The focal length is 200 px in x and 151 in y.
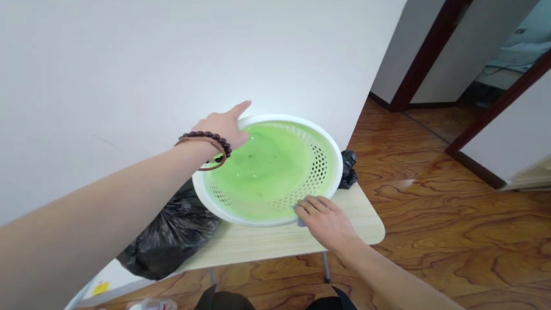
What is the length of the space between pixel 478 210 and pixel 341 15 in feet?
4.715

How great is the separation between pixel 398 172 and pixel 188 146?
1.415 m

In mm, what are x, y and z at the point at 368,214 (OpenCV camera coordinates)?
(251, 212, 540)

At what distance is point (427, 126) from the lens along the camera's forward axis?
1806mm

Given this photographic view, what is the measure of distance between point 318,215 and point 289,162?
12.95 inches

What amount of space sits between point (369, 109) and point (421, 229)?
1533 millimetres

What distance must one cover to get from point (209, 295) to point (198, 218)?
19.0 centimetres

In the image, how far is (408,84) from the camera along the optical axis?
5.898 feet

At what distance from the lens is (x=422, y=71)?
5.379ft

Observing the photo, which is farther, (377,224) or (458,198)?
(458,198)

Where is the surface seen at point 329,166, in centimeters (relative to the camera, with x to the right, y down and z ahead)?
(11.5, 3.1, 42.5)

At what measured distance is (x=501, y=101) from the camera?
1067 mm

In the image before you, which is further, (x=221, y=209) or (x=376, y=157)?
(x=376, y=157)

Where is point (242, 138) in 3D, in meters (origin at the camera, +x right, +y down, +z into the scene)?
(-0.049, -0.033, 0.305)

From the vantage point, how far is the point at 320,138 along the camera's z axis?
386 millimetres

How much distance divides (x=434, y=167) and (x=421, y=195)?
0.415 metres

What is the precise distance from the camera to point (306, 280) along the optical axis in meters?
0.787

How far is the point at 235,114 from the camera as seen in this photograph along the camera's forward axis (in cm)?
30.8

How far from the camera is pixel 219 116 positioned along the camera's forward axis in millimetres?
305

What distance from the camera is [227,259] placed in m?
0.451

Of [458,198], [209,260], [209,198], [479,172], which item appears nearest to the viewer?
[209,198]

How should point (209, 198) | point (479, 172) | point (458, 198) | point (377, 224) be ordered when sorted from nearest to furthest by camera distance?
point (209, 198) → point (377, 224) → point (458, 198) → point (479, 172)
